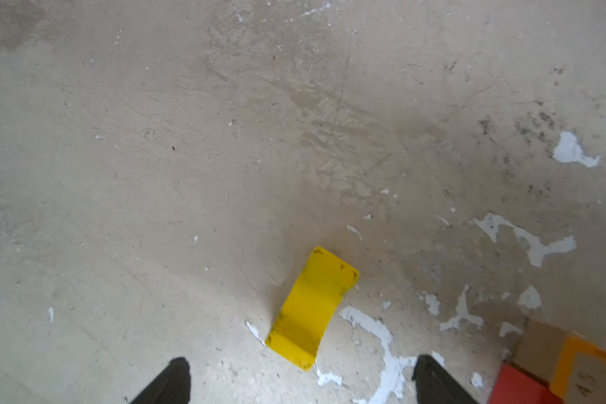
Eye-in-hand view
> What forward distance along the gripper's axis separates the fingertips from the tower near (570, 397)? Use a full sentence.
Measured along the approach axis, the fingertips are short of the tower near (570, 397) by 1.7 cm.
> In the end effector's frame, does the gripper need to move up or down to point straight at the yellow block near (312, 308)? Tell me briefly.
It's down.
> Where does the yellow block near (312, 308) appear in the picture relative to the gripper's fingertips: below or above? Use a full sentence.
In the picture, the yellow block near (312, 308) is above the gripper's fingertips.
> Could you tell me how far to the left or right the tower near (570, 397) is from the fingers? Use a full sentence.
The lateral offset of the tower near (570, 397) from the gripper fingertips is 12.6 cm right.
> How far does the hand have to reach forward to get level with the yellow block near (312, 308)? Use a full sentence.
The axial distance from the jaws to the yellow block near (312, 308) is 6.5 cm.
